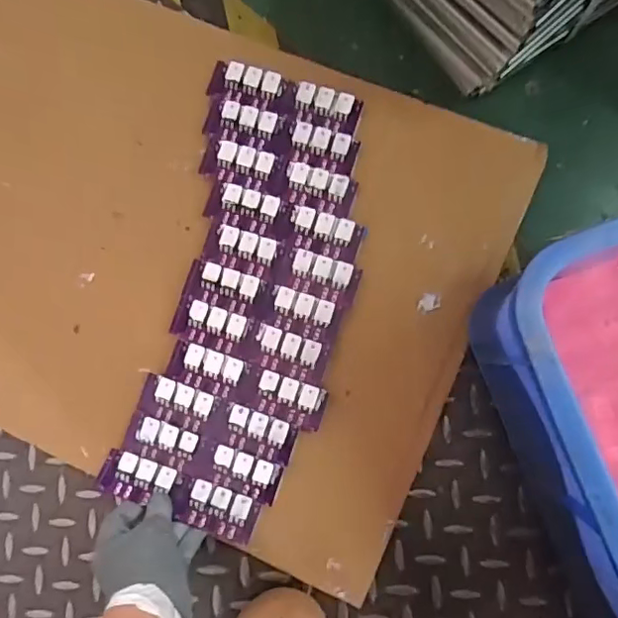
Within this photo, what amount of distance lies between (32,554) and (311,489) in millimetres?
294

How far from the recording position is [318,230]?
1.772ft

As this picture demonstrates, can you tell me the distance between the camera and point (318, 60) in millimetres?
567

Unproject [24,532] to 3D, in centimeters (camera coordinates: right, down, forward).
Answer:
(-28.9, 22.7, 56.3)

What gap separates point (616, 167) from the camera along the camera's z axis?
53.9cm

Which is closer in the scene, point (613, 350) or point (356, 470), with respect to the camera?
point (613, 350)

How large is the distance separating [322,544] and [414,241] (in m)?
0.302

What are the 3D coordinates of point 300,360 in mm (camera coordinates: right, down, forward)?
(-8, 50, 530)

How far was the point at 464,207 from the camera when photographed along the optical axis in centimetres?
54.3

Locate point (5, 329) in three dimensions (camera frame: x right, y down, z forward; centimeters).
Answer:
(-30.9, 2.1, 56.3)

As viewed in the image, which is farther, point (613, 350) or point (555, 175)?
point (555, 175)

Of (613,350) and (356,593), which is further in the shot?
(356,593)

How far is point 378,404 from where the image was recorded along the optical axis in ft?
1.757

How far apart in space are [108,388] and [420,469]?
319mm

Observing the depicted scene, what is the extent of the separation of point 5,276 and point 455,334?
1.486ft

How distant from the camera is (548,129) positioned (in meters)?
0.546

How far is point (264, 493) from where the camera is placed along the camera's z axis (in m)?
0.523

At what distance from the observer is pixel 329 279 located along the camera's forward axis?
0.533 m

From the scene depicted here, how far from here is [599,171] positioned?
54.1 cm

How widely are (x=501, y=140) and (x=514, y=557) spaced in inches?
15.62

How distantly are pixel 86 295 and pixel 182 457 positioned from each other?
0.632 ft
